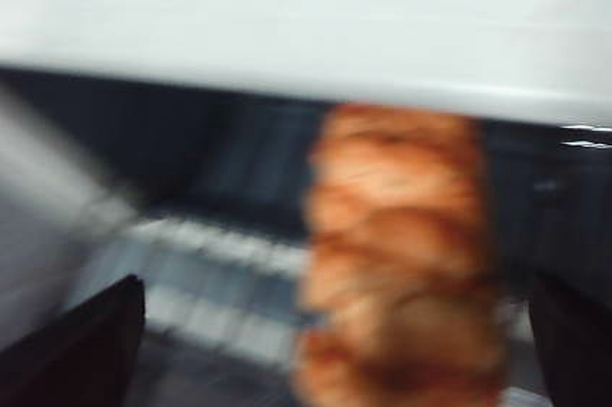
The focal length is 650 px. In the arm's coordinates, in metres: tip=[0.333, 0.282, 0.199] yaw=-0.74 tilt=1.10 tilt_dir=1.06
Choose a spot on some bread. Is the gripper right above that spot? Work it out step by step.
Bread: at (426, 397)
Where the gripper would land: (413, 369)
Gap right in the image ≈ 0.002 m
Gap up in the image ≈ -0.005 m
Image right, in the arm's axes = (cos(yaw), sin(yaw)) = (cos(-0.74), sin(-0.74)) = (0.738, -0.674)
Image up, in the arm's axes = (-sin(yaw), cos(yaw)) = (0.674, 0.738)
Move = gap right × image right + gap up × image up = 0.002 × (0.738, -0.674) + (-0.005) × (0.674, 0.738) = (-0.002, -0.005) m
New position = tip + move = (0.333, 0.282) + (-0.002, -0.005) = (0.331, 0.277) m
Length of the move = √((-0.002)² + (-0.005)²) = 0.005 m
Lined up (within 0.02 m)? 0.005 < 0.02, so yes
